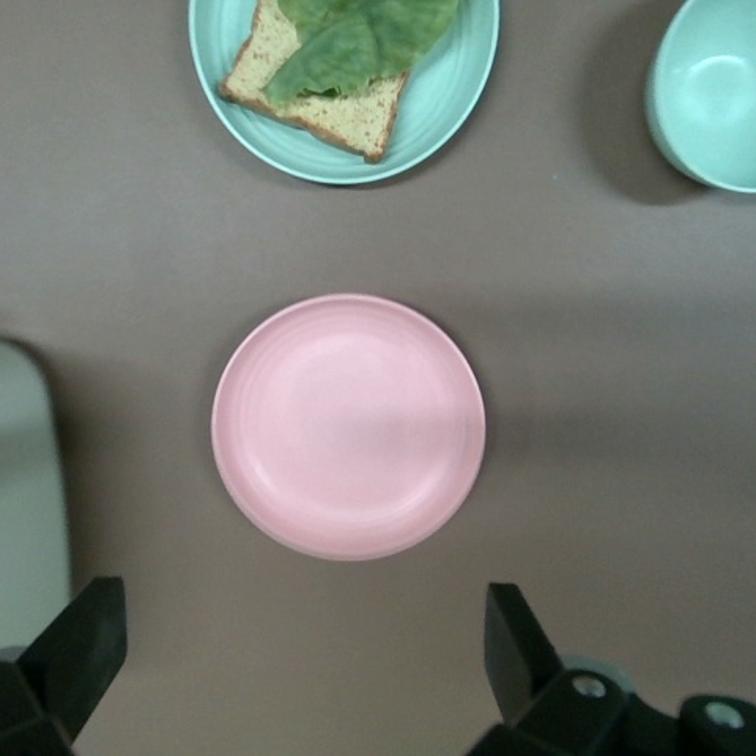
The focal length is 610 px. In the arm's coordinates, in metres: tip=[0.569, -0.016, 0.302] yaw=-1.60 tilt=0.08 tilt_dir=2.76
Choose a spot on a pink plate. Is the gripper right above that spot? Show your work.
Pink plate: at (348, 418)
Going straight down, the gripper lands at: (343, 402)
Offset right in the image: about 0.004 m
Offset up in the image: about -0.011 m
Image right, in the arm's axes = (cos(yaw), sin(yaw)) = (cos(-1.60), sin(-1.60)) = (-0.029, -1.000)
Image up, in the arm's axes = (-sin(yaw), cos(yaw)) = (1.000, -0.029)
Move = offset right * image right + offset up * image up = 0.004 * (-0.029, -1.000) + (-0.011) * (1.000, -0.029) = (-0.011, -0.004) m
Target = tip + move = (0.569, -0.016) + (-0.011, -0.004) = (0.558, -0.020) m
Distance to move = sqrt((-0.011)^2 + (-0.004)^2) = 0.012 m
Lined up (within 0.02 m)? 0.012 < 0.02, so yes
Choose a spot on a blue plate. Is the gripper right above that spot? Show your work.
Blue plate: at (446, 82)
Going straight down, the gripper lands at: (343, 402)
Offset right in the image: about 0.073 m
Offset up in the image: about 0.219 m
Image right, in the arm's axes = (cos(yaw), sin(yaw)) = (cos(-1.60), sin(-1.60)) = (-0.029, -1.000)
Image up, in the arm's axes = (-sin(yaw), cos(yaw)) = (1.000, -0.029)
Move = offset right * image right + offset up * image up = 0.073 * (-0.029, -1.000) + 0.219 * (1.000, -0.029) = (0.217, -0.079) m
Target = tip + move = (0.569, -0.016) + (0.217, -0.079) = (0.786, -0.095) m
Distance to move = sqrt(0.217^2 + (-0.079)^2) = 0.231 m
Lined up (within 0.02 m)? 0.231 >= 0.02, so no
